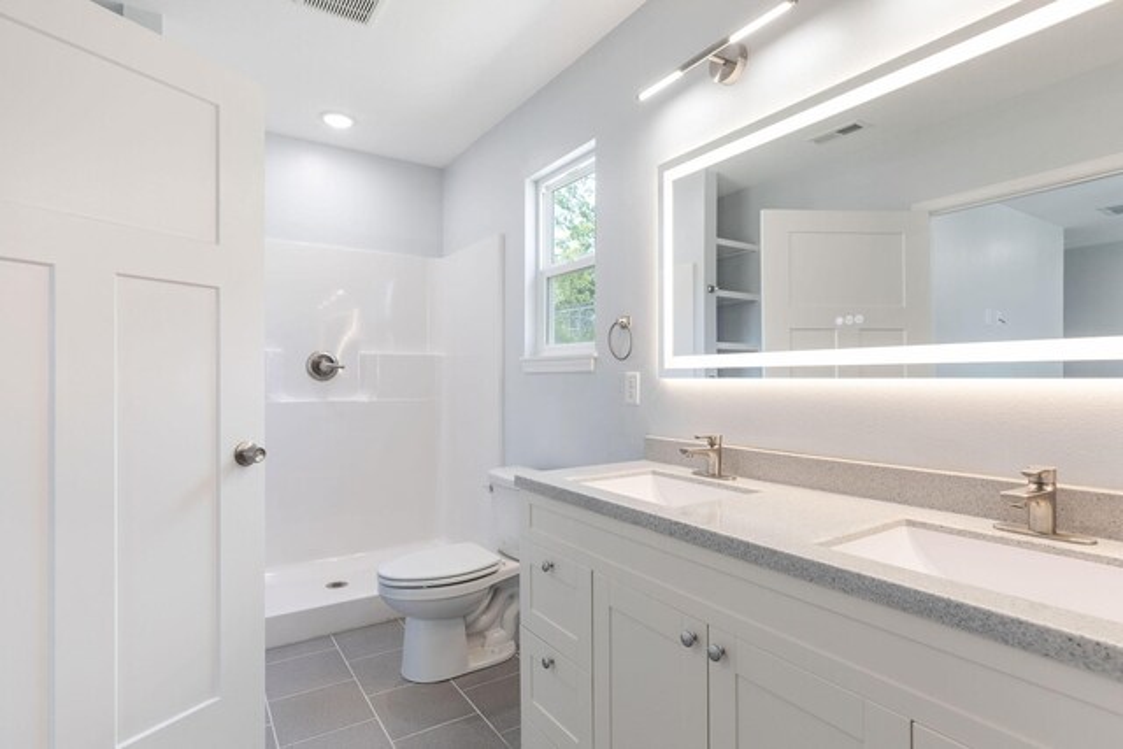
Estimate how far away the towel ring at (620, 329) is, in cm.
206.9
